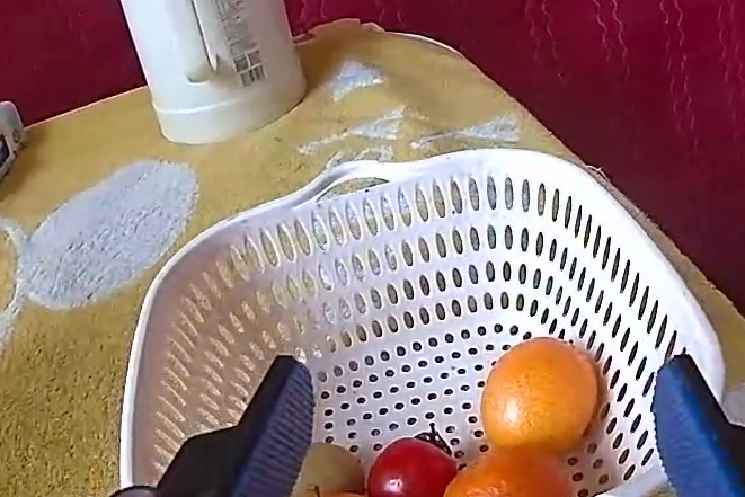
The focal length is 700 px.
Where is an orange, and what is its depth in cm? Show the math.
Pixel: (543, 390)
Opposite edges: (483, 388), (600, 402)
Size in pixels = sqrt((600 - 483)**2 + (402 - 388)**2) = 118 px
Actual size ~ 3.9 cm
Distance = focal length * actual size / size in pixels = 700 * 3.9 / 118 = 23.1 cm
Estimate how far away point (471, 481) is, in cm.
19.1
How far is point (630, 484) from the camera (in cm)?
14.1
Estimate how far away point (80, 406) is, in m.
0.275
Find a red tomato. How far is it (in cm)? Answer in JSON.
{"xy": [406, 481], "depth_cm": 20.4}
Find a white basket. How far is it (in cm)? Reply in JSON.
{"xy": [400, 277], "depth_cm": 27.7}
